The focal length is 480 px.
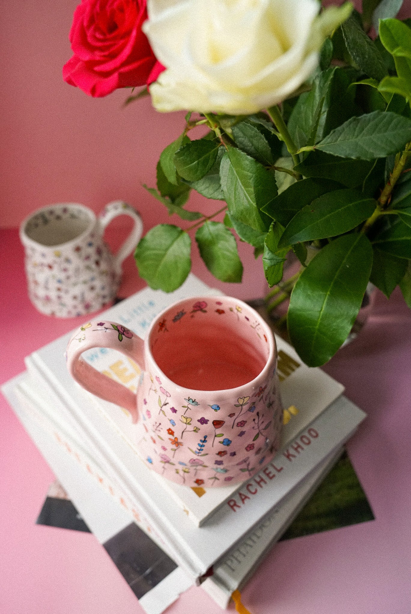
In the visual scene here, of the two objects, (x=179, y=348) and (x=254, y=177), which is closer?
(x=254, y=177)

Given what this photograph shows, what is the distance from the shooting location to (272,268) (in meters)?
0.33

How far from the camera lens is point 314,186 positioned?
0.35 m

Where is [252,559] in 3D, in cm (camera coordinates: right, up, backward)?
(4, -22, -42)

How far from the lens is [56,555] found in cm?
48

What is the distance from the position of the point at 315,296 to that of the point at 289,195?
3.2 inches

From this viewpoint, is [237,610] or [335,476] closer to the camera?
[237,610]

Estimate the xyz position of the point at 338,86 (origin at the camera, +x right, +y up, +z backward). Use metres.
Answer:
(0.10, 0.16, -0.35)

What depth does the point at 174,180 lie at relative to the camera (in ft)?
1.20

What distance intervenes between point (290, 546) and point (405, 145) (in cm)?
37

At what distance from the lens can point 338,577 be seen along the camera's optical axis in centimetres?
44

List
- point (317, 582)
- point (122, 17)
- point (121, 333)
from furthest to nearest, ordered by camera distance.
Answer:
point (317, 582) → point (121, 333) → point (122, 17)

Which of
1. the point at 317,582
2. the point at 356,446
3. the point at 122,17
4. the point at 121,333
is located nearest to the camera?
the point at 122,17

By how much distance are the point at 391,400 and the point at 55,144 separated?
55 centimetres

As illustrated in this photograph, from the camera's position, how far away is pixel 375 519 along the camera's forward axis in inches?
18.8

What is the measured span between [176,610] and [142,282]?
0.41 meters

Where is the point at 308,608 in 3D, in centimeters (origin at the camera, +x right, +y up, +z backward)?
(9, -27, -43)

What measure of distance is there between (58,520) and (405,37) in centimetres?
51

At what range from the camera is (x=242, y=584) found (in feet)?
1.42

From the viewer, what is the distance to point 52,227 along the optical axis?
0.64m

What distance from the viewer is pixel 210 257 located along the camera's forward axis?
445 millimetres

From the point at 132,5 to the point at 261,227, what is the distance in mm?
150

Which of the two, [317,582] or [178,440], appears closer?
[178,440]
